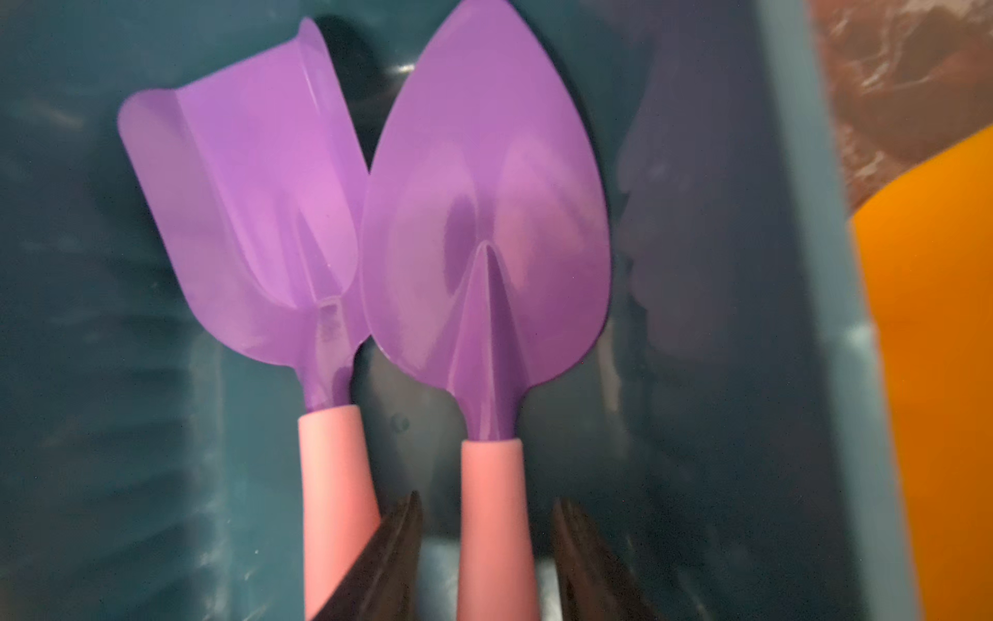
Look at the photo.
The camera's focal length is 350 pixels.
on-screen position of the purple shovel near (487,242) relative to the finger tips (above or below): Above.
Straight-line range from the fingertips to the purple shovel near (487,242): 0.069 meters.
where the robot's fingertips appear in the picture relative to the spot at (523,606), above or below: Above.
